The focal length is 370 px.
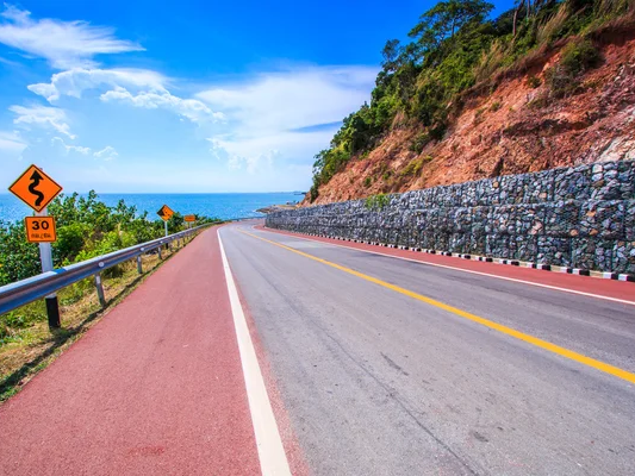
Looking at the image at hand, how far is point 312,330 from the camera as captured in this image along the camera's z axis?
5.09 metres

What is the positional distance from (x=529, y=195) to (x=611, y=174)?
2.45 meters

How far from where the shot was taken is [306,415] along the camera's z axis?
2925 millimetres

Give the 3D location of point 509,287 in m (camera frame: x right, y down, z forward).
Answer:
(3.94, 1.01, 7.55)

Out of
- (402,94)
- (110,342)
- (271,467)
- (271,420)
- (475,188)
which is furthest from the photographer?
(402,94)

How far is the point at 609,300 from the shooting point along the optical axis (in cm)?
624

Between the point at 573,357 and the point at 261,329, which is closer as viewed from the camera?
the point at 573,357

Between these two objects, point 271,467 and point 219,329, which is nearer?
point 271,467

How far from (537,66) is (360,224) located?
42.2ft

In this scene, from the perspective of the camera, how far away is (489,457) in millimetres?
2351

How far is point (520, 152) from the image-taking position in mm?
16350

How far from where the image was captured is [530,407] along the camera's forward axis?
2.90 meters

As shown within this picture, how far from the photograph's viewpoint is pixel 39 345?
5136 millimetres

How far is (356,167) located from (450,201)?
2253cm

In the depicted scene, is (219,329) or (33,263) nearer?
(219,329)

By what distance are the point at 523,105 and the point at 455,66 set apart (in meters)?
11.9

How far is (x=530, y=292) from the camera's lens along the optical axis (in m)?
7.04

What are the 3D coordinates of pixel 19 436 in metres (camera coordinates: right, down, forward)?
(-2.31, 1.54, 2.92)

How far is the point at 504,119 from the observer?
18.6m

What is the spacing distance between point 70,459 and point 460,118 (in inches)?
1001

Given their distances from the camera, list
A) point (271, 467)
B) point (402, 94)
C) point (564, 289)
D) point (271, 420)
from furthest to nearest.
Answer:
point (402, 94)
point (564, 289)
point (271, 420)
point (271, 467)

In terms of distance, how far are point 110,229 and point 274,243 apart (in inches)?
562

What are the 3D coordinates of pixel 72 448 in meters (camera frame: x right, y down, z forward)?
(-1.77, 1.52, 2.70)
